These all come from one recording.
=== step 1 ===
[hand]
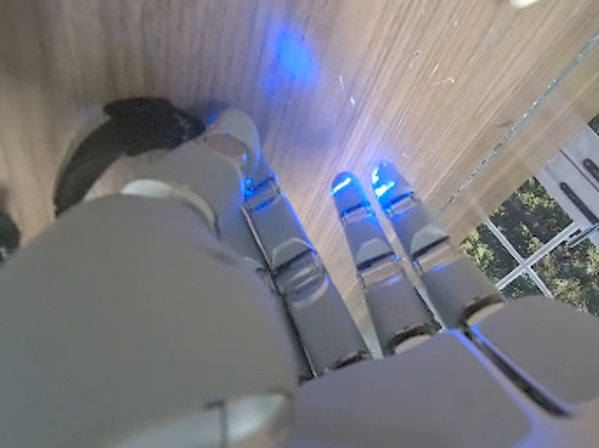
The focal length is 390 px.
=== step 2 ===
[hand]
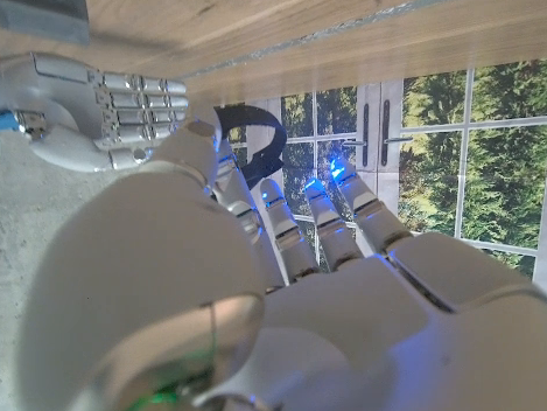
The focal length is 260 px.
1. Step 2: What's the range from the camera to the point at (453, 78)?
44.3 cm
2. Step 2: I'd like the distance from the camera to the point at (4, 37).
41.8 cm
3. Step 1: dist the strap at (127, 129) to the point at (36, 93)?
2.1 cm
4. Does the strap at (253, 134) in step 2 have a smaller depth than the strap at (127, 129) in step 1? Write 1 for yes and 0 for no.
0
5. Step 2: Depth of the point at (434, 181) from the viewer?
48.1 cm
